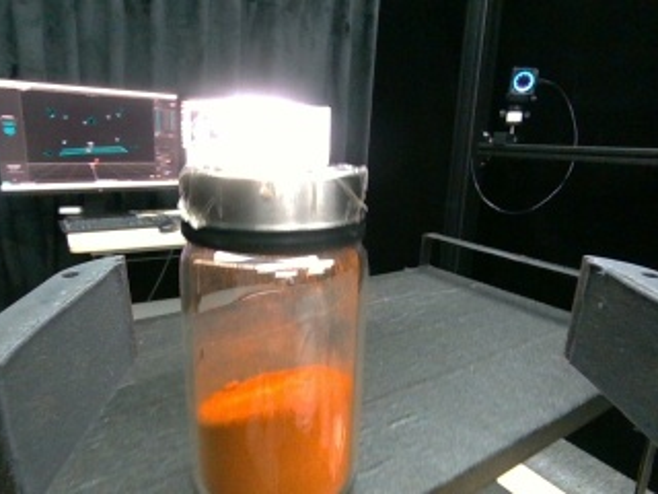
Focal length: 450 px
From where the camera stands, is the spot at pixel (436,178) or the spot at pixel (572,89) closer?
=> the spot at pixel (572,89)
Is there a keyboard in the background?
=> Yes, near the monitor.
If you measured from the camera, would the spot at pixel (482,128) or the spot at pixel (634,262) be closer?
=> the spot at pixel (634,262)
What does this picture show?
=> A clear jar with a metallic lid and some orange powder inside stands between two dark gripper jaws, with a dark surface, a lit monitor and dark curtains behind it.
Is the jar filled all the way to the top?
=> No, the jar is only partly filled.
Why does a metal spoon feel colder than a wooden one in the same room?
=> Metal conducts heat away from your hand faster than wood does.
